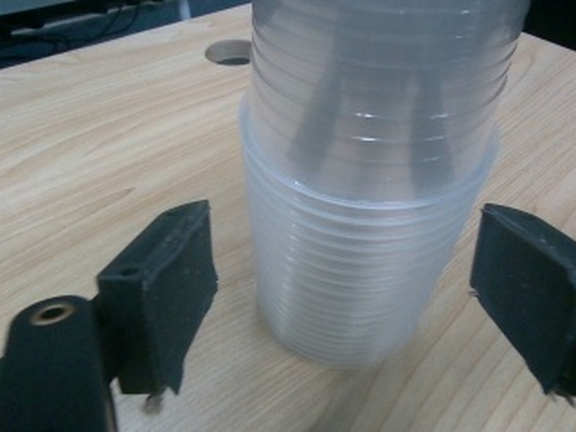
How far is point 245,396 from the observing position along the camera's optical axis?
0.478ft

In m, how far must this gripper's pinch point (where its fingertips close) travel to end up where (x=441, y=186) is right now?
0.034

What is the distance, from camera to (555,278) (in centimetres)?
7.1

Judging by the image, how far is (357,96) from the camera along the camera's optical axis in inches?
2.99

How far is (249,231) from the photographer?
0.659 feet

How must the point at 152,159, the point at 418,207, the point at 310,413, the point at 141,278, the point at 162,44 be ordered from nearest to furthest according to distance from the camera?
the point at 141,278, the point at 418,207, the point at 310,413, the point at 152,159, the point at 162,44

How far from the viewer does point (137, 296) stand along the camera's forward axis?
6.7 cm

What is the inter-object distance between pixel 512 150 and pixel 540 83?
0.105 metres

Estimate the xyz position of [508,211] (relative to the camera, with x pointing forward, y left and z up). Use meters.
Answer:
(0.091, -0.053, 0.001)

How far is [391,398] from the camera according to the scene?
5.68 inches

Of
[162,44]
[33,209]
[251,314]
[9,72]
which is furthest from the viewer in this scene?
[162,44]

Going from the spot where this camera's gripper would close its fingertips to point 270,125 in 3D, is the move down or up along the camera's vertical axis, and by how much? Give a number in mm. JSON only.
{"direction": "up", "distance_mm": 29}

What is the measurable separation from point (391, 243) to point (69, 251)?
0.163m

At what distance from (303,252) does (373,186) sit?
29 mm

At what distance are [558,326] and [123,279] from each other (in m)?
0.079

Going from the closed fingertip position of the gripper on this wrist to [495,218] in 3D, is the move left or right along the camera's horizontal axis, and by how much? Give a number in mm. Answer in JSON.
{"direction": "right", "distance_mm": 33}

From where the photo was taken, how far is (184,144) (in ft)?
0.819

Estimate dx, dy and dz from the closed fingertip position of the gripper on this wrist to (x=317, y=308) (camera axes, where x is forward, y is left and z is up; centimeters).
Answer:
(1.0, 0.6, -2.2)

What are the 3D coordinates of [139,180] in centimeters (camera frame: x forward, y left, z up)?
(22.7, 8.4, 2.0)

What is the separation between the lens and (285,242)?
0.350 ft

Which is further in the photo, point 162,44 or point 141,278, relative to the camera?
point 162,44

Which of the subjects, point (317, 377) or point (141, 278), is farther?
point (317, 377)

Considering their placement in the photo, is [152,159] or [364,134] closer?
[364,134]

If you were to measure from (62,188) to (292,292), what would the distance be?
167mm

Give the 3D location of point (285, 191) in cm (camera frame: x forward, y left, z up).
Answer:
(9.3, 0.1, 0.6)

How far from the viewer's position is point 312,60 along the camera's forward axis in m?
0.075

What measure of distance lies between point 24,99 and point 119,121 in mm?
79
